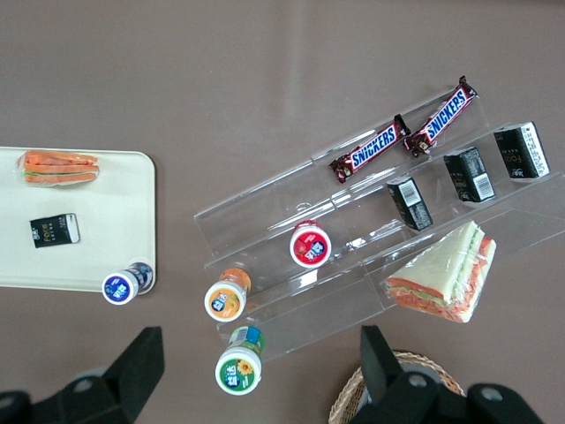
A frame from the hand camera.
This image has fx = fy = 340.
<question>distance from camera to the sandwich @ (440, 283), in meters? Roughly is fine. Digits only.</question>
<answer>0.38</answer>
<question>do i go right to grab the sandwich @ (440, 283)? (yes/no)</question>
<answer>Yes.</answer>
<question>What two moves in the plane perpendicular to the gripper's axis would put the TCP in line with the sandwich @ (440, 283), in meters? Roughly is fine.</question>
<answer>right by 0.18, down by 0.05</answer>
